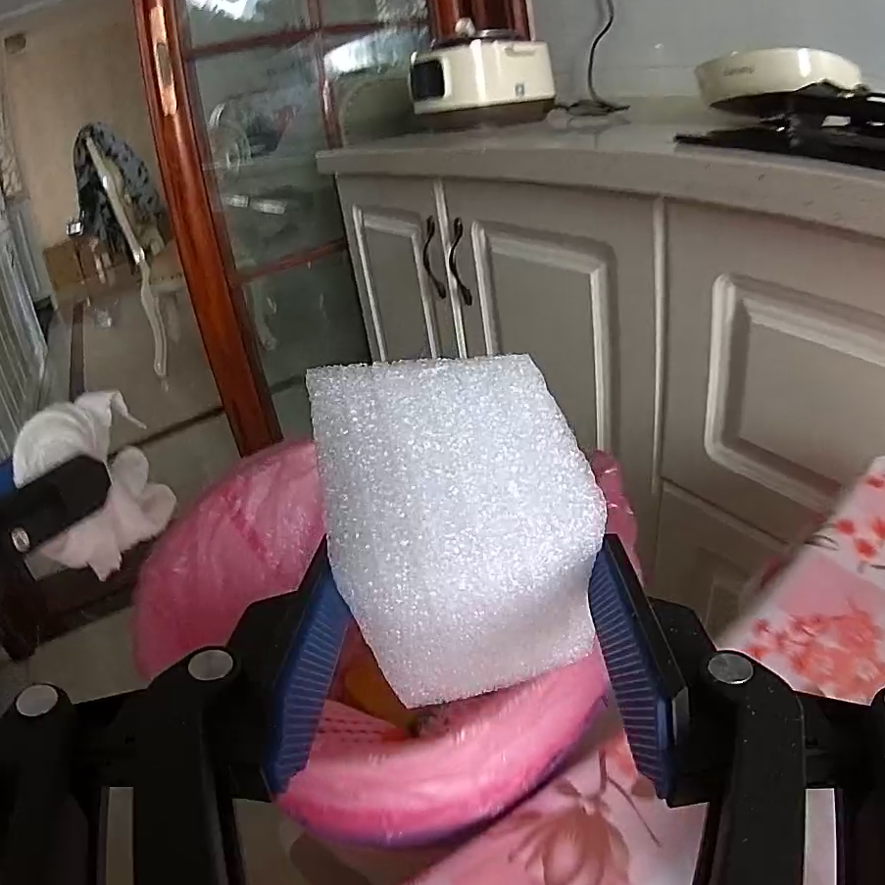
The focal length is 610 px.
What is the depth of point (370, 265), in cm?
111.8
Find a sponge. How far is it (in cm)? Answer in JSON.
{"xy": [464, 501], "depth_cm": 12.0}
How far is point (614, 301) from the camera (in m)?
0.643
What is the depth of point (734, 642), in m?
0.282
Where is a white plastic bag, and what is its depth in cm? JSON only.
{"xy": [136, 510], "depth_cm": 17.8}
